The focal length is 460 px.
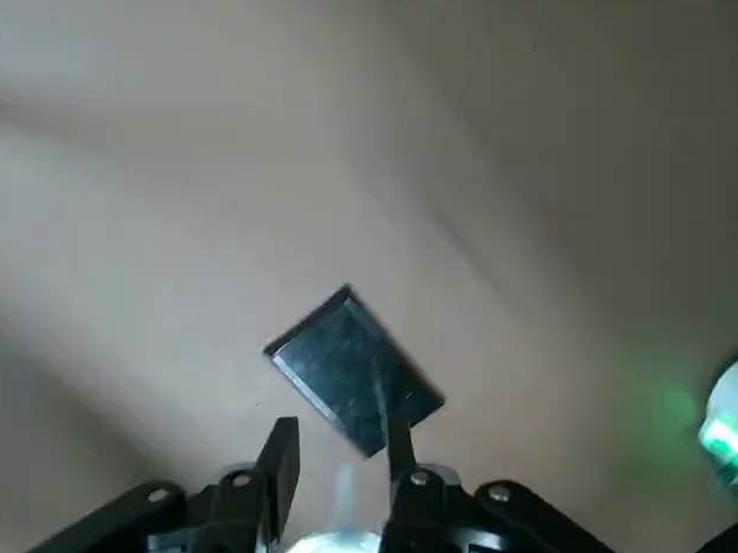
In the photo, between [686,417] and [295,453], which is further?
[686,417]

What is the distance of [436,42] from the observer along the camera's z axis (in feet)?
1.622

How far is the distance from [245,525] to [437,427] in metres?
0.566

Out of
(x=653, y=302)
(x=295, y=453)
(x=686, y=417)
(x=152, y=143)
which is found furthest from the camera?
(x=686, y=417)

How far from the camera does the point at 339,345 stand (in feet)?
1.835

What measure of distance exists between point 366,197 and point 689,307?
0.453 m

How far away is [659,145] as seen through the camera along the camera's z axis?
54.1 centimetres

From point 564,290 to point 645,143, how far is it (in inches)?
7.81

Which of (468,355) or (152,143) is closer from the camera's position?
(152,143)

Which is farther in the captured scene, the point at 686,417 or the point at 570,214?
the point at 686,417

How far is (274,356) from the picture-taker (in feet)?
1.857

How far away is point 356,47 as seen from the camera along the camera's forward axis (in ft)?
1.607

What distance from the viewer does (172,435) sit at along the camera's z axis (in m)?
0.587

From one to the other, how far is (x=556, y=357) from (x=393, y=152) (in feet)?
1.129

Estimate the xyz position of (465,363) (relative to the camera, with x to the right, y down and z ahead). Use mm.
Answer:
(127, 114, 593)

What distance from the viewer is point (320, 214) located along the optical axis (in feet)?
1.745

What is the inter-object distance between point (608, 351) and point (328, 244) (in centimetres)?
39.9

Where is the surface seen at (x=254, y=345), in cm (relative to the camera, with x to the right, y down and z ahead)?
(-14.3, 8.6, 56.6)

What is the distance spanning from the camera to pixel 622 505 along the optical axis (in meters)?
0.671

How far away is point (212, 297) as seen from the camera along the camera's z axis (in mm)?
547

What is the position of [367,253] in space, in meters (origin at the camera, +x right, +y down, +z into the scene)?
(-0.002, -0.028, 0.547)

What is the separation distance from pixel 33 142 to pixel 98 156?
0.067m

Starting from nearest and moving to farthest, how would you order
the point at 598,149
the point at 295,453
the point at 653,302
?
the point at 295,453 → the point at 598,149 → the point at 653,302
